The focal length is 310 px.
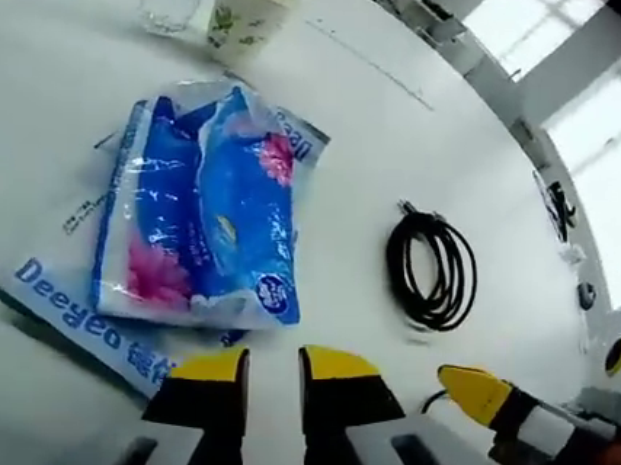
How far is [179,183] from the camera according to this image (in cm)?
14.8

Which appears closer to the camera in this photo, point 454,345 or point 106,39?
point 106,39

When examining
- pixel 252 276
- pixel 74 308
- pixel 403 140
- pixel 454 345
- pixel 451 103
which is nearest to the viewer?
pixel 74 308

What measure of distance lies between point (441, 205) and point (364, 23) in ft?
1.51

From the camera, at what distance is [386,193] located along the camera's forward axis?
11.52 inches

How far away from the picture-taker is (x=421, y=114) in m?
0.46

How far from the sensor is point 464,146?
53.4 centimetres

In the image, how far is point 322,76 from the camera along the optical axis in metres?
0.33

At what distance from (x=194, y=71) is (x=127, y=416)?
25.1cm

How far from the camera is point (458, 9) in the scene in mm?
3309

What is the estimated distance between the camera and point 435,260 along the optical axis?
29.8cm

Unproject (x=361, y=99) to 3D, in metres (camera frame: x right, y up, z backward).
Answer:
(0.067, 0.163, -0.353)

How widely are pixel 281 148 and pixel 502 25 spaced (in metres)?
4.34

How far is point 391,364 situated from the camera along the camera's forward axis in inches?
8.47

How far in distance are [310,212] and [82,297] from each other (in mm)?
162

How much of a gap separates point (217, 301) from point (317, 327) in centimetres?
8.3

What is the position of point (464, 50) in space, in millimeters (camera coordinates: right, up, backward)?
(1797, 1966, -2669)

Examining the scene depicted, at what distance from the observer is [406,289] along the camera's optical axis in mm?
237

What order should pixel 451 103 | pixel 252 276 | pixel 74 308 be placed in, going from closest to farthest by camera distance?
pixel 74 308 < pixel 252 276 < pixel 451 103

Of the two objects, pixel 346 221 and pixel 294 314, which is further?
pixel 346 221

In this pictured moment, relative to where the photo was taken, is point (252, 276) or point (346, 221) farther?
point (346, 221)

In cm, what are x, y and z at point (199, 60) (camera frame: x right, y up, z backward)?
(-9.5, 15.2, -22.8)

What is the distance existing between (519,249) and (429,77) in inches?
17.04
